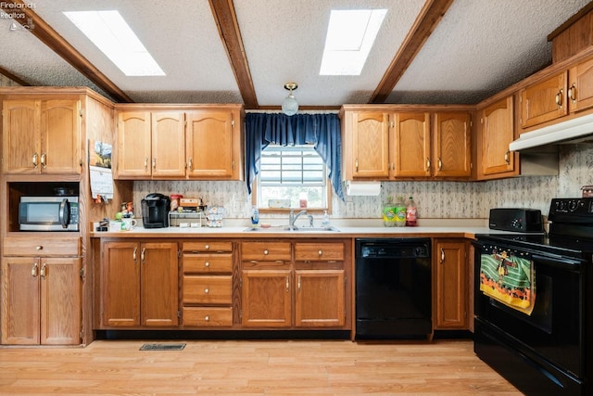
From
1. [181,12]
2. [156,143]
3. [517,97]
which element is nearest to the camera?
[181,12]

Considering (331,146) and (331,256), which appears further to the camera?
(331,146)

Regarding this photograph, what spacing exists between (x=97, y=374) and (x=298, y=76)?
271 centimetres

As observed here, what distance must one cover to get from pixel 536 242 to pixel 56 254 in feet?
11.5

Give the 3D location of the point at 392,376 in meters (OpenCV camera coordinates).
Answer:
(0.66, 1.23, 2.13)

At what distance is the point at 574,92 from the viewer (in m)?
1.96

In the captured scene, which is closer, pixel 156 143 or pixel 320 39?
pixel 320 39

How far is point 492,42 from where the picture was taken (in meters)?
2.15

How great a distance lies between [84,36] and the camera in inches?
83.1

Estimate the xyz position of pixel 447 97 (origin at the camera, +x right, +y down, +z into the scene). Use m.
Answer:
(1.52, -1.00, 3.10)

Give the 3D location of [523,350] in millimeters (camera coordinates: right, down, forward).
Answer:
(1424, 951, 1942)

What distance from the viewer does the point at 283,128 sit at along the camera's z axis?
3258 mm

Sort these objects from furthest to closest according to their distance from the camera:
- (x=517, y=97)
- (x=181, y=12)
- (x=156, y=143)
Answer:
(x=156, y=143) > (x=517, y=97) > (x=181, y=12)

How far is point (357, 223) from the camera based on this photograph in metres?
3.34

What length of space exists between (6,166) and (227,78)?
6.39ft

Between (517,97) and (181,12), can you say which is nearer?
(181,12)

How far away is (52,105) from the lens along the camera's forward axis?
2555mm

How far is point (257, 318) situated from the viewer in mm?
2656

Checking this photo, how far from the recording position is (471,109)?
9.81 ft

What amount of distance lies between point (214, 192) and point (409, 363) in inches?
93.9

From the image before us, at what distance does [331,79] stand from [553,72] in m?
1.57

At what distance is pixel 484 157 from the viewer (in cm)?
287

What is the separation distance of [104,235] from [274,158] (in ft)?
5.77
